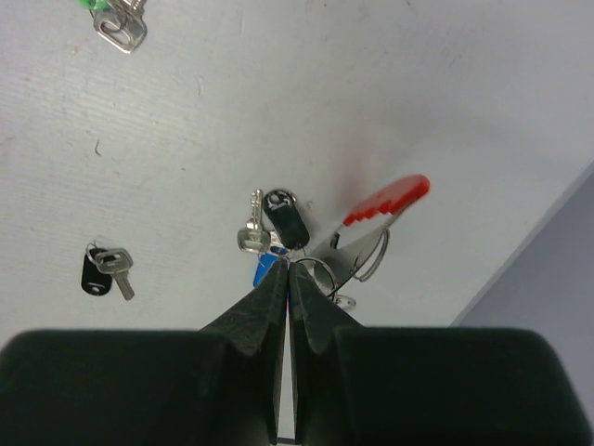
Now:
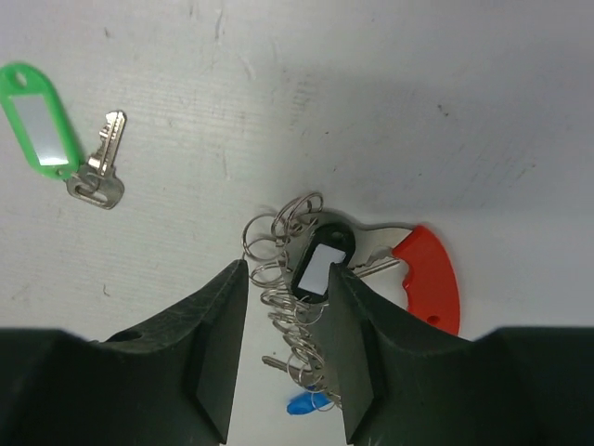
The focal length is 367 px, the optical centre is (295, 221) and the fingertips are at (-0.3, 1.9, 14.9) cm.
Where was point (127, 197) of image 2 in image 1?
[147, 42]
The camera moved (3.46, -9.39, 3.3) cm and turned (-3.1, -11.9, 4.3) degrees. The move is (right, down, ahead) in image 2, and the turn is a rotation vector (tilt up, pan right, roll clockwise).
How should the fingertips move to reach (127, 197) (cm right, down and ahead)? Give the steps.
In image 1: (147, 42)
Lens distortion: small
Corrected for the turn = (147, 42) rotated by (3.1, 11.9, -4.3) degrees = (214, 37)
Parallax in y = 37 - 197 = -160 px
Pixels from centre = 37 - 221 = -184 px
Depth = (focal length × move down - pixels from centre × move ahead) / parallax = (367 × (-9.39) - (-184) × 3.3) / (-160) = (-3446.13 - (-607.2)) / (-160) = -2838.93 / (-160) = 17.7 cm
Right of the camera = (x - centre x) × depth / focal length = (127 - 295) × 17.7 / 367 = -8.1 cm
Down from the camera = (y - centre y) × depth / focal length = (197 - 221) × 17.7 / 367 = -1.2 cm
Offset = (right, down, depth) - fingertips = (-8.1, -1.2, 17.7) - (-0.3, 1.9, 14.9) = (-7.8, -3.1, 2.8) cm
Between the fingers? no
